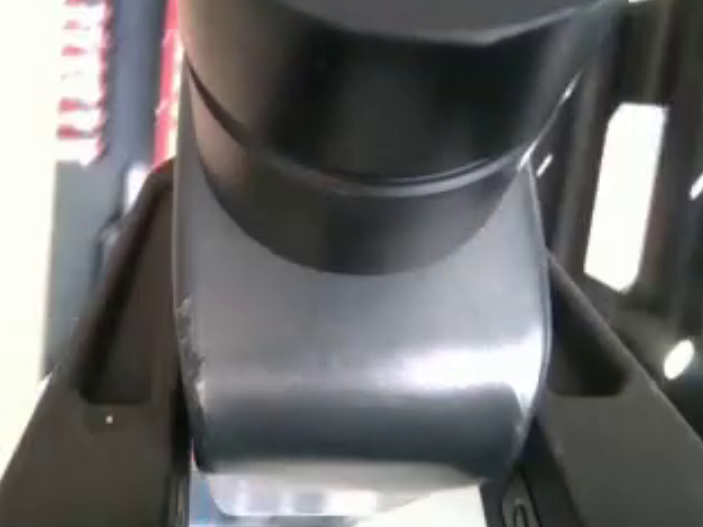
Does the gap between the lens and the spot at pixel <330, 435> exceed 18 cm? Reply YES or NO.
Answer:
NO
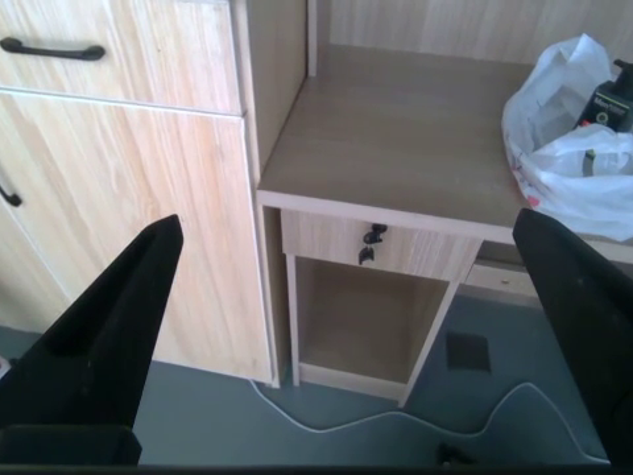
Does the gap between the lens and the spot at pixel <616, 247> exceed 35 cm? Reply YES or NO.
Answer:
YES
